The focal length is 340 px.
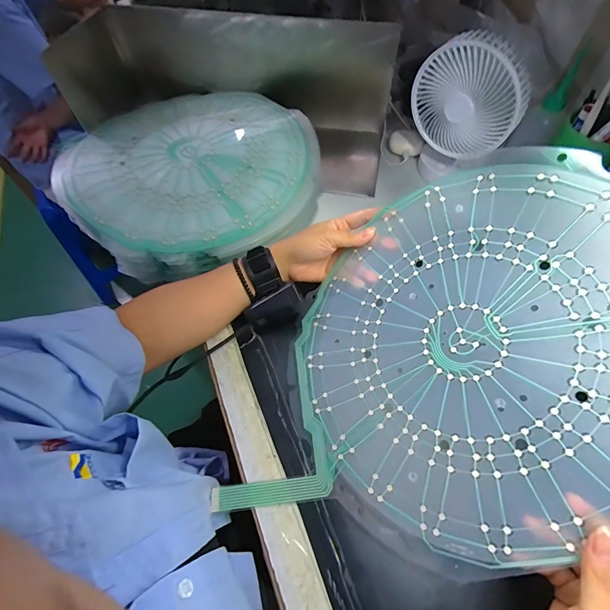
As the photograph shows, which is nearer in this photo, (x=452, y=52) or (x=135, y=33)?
(x=452, y=52)

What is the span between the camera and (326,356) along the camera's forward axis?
392 millimetres

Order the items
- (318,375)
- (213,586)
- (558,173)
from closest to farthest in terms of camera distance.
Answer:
1. (213,586)
2. (558,173)
3. (318,375)

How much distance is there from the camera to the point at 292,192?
0.487 metres

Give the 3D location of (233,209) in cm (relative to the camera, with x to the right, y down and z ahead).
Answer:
(-9.8, -13.2, 47.3)

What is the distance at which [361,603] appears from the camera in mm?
294

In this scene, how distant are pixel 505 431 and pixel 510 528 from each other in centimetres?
7.1

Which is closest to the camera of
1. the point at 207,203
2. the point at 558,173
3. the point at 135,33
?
the point at 558,173

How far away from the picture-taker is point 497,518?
265 mm

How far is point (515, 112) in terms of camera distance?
1.386 feet

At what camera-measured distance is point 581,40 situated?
1.593 feet

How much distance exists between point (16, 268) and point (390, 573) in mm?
1500

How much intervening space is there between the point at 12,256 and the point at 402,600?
4.945ft

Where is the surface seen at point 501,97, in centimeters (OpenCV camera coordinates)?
(24.3, -25.6, 42.3)

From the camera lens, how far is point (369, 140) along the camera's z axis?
2.131 feet

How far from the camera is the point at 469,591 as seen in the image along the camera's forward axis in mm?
286

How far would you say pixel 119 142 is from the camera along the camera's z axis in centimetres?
52.5

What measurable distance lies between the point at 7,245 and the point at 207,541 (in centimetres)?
138.4

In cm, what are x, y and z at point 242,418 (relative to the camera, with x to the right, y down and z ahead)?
(-6.9, 12.5, 37.8)

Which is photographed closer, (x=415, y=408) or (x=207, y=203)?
(x=415, y=408)

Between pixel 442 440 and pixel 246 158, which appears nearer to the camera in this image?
pixel 442 440

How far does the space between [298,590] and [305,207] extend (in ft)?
1.445

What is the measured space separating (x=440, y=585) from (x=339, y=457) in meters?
0.131
